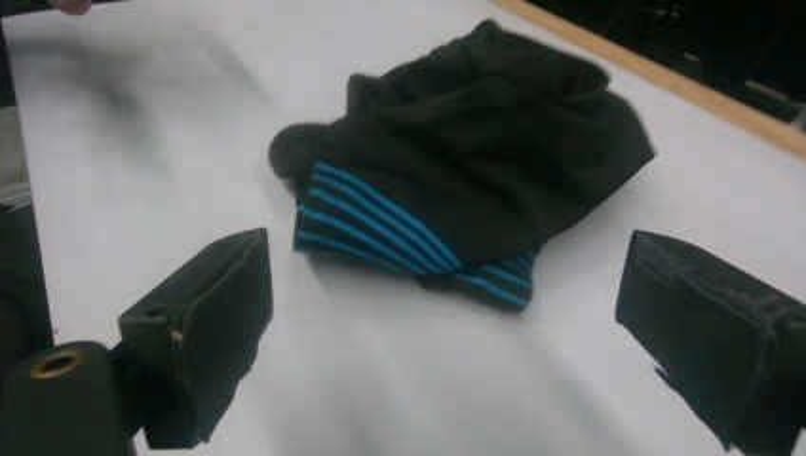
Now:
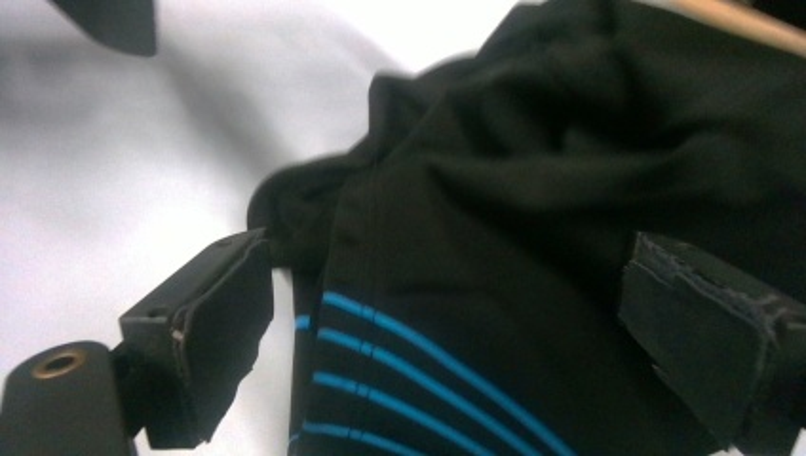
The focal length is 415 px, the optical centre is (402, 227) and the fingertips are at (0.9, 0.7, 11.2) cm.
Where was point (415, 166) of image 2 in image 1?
[371, 115]
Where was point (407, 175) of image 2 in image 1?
[366, 119]
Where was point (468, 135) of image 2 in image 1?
[400, 98]
